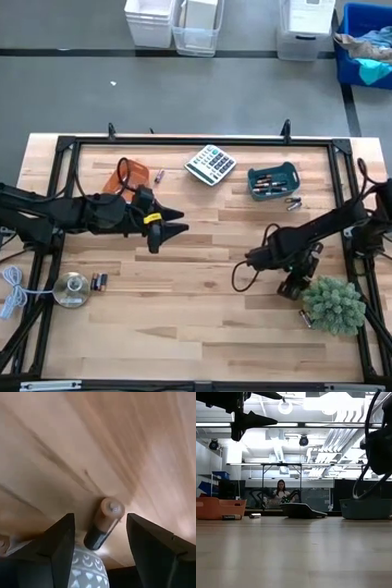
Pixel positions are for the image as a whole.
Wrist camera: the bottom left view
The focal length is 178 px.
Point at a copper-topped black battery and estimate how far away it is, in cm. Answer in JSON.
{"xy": [102, 523], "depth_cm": 10.6}
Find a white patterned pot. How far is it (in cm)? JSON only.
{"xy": [89, 565], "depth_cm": 13.0}
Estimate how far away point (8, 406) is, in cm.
6.2
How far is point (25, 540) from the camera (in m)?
0.15
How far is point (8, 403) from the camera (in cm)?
6.1
